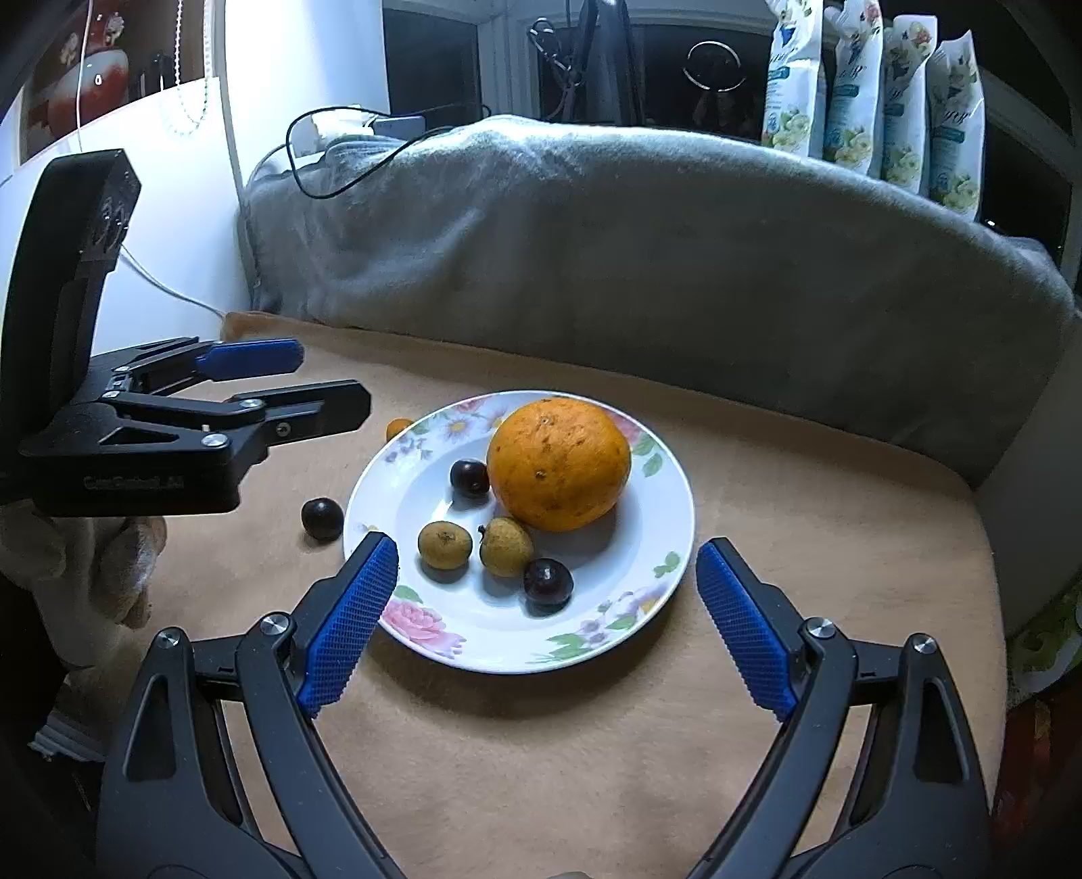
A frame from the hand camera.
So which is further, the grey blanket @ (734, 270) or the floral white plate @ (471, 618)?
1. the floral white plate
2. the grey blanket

2

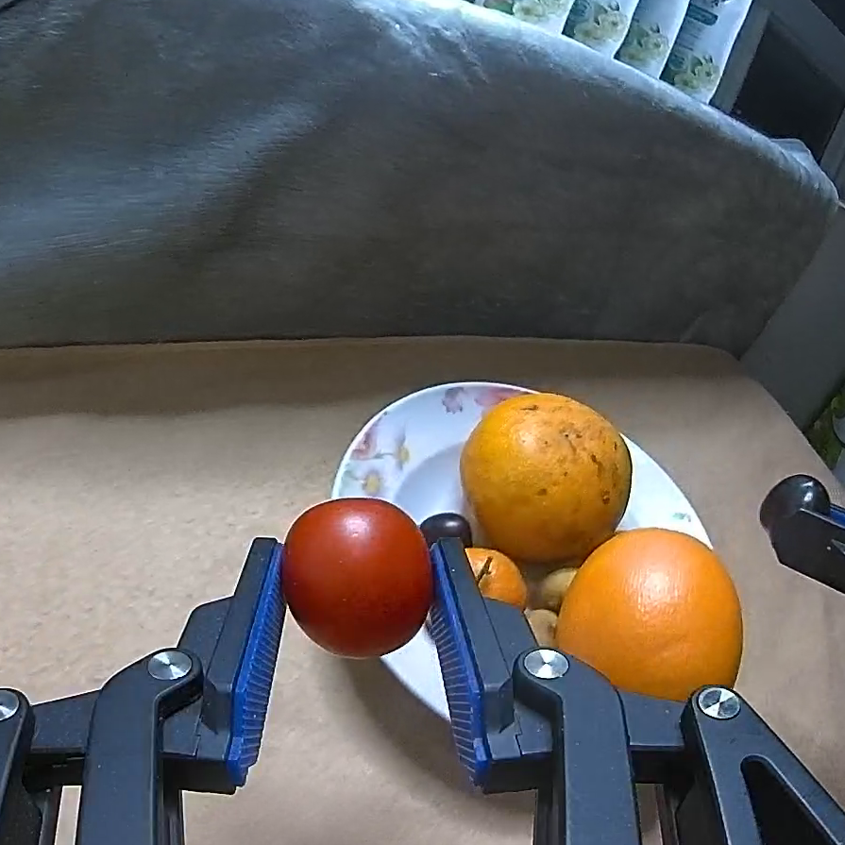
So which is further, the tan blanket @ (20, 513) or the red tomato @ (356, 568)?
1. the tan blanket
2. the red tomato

1

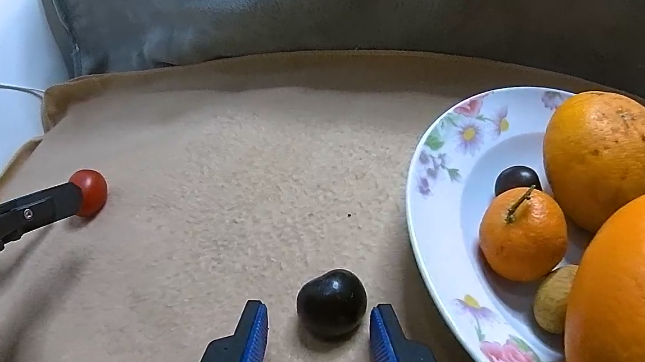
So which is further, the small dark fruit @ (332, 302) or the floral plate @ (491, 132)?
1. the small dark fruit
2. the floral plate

2

